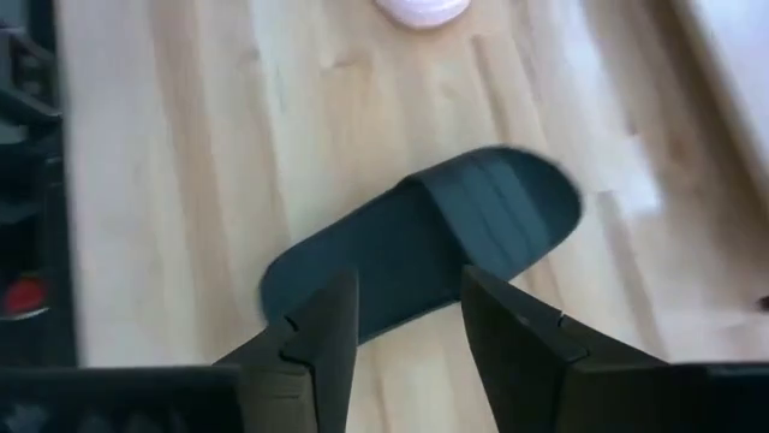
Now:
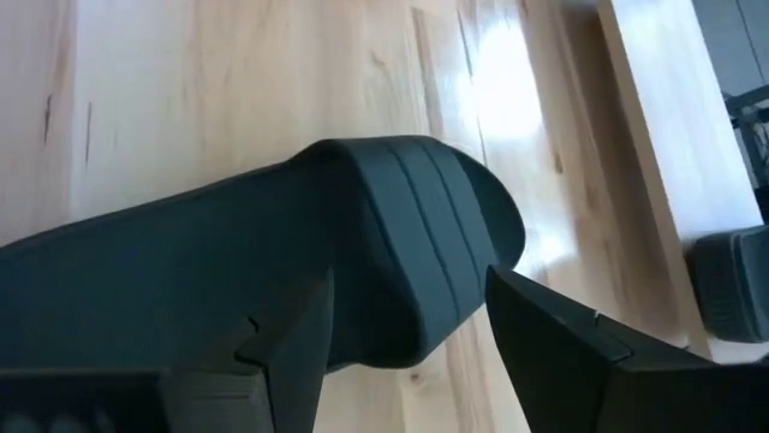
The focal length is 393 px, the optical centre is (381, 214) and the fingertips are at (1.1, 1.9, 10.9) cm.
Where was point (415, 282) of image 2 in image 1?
[477, 254]
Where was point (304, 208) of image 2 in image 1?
[404, 215]
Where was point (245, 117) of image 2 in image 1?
[364, 160]
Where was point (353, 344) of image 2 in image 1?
[448, 291]
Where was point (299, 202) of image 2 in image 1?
[401, 212]
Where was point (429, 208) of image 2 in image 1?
[482, 204]
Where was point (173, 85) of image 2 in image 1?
[321, 152]
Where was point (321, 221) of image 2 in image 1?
[415, 222]
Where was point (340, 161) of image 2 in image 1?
[419, 186]
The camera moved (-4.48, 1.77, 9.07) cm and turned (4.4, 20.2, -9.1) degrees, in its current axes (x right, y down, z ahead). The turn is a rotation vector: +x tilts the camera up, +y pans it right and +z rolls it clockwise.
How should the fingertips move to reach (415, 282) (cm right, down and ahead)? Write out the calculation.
Same point in image 1: (477, 254)
Lens distortion: small
Corrected for the turn = (477, 254) rotated by (-4.4, -20.2, 9.1) degrees = (327, 287)
Disparity in x = 327 - 415 = -88 px
Pixels from centre = 327 - 381 = -54 px
Depth = (focal length * move right - pixels from centre * move ahead) / disparity = (393 * (-4.48) - (-54) * 9.07) / (-88) = (-1760.64 - (-489.78)) / (-88) = -1270.86 / (-88) = 14.4 cm
Right of the camera = (x - centre x) * depth / focal length = (415 - 381) * 14.4 / 393 = 1.2 cm
Down from the camera = (y - centre y) * depth / focal length = (282 - 214) * 14.4 / 393 = 2.5 cm
Offset = (right, down, depth) - fingertips = (1.2, 2.5, 14.4) - (1.1, 1.9, 10.9) = (0.1, 0.6, 3.5) cm
Is that point where the fingertips would close? no
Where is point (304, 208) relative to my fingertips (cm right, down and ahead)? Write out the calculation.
Same point in image 1: (404, 215)
Lens distortion: small
Corrected for the turn = (404, 215) rotated by (-4.4, -20.2, 9.1) degrees = (259, 238)
Disparity in x = 259 - 304 = -45 px
Pixels from centre = 259 - 381 = -122 px
Depth = (focal length * move right - pixels from centre * move ahead) / disparity = (393 * (-4.48) - (-122) * 9.07) / (-45) = (-1760.64 - (-1106.54)) / (-45) = -654.1 / (-45) = 14.5 cm
Right of the camera = (x - centre x) * depth / focal length = (304 - 381) * 14.5 / 393 = -2.8 cm
Down from the camera = (y - centre y) * depth / focal length = (208 - 214) * 14.5 / 393 = -0.2 cm
Offset = (right, down, depth) - fingertips = (-2.8, -0.2, 14.5) - (1.1, 1.9, 10.9) = (-3.9, -2.1, 3.6) cm
Is that point where the fingertips would close? no
